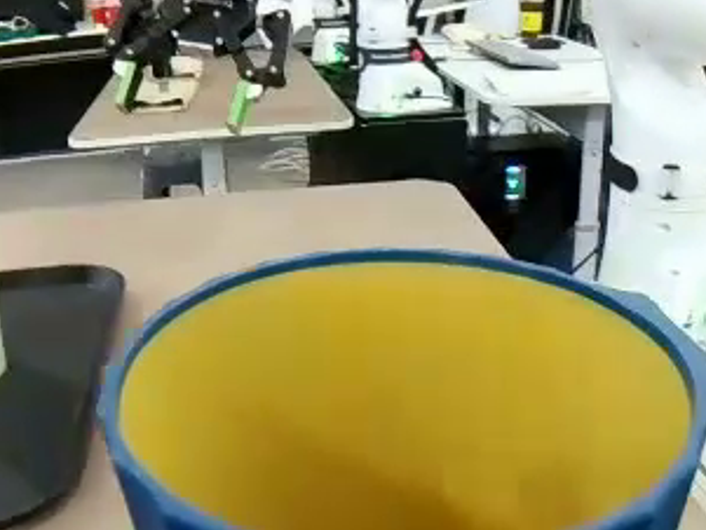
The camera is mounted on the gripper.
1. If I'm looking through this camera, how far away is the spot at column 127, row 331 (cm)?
60.0 cm.
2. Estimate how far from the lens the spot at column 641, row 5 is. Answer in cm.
69.4 cm.
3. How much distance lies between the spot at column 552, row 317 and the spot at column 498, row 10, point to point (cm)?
321.4 cm.
